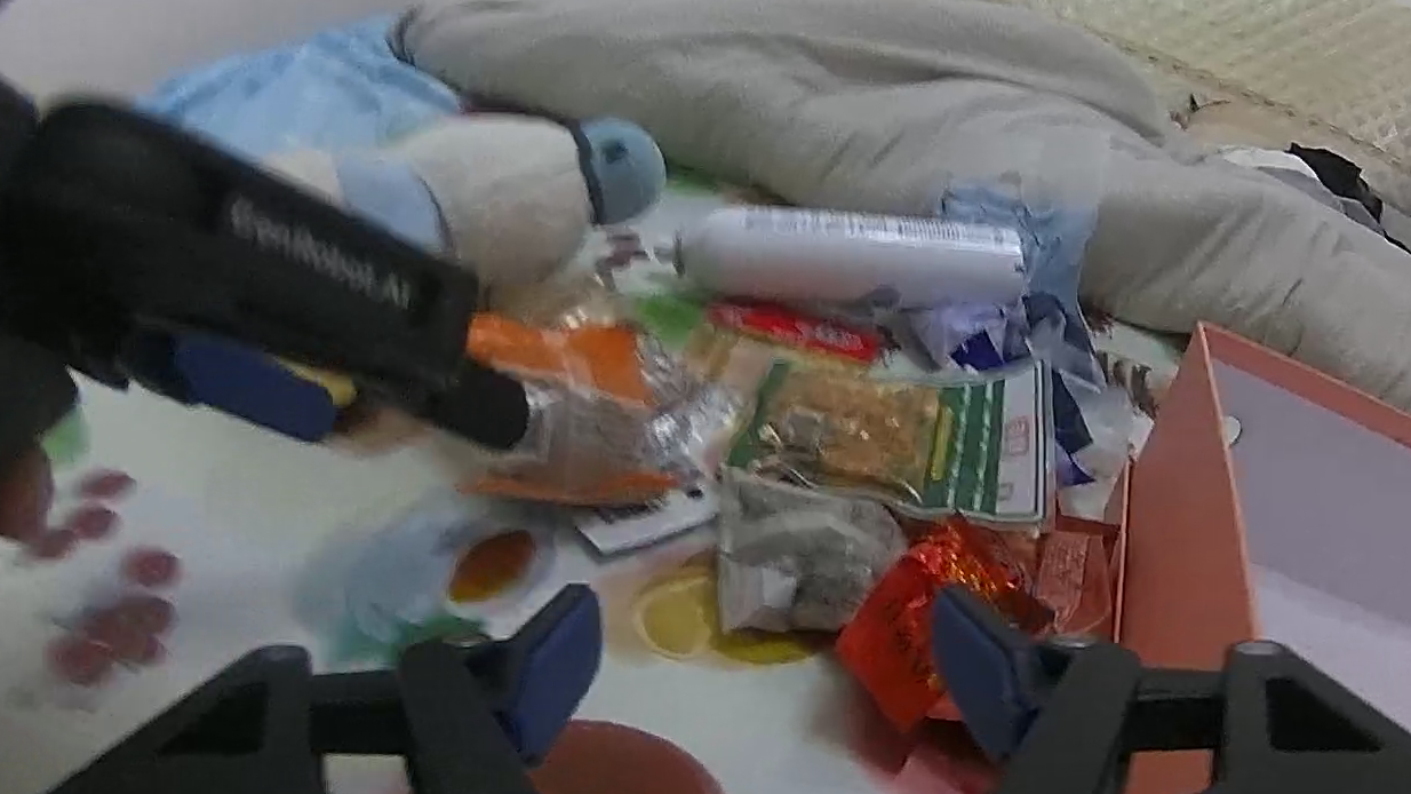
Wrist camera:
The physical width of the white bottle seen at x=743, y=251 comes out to 0.06 m.
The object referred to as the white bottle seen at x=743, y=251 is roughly 0.22 m long.
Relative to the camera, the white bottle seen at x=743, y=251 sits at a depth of 0.52 m.
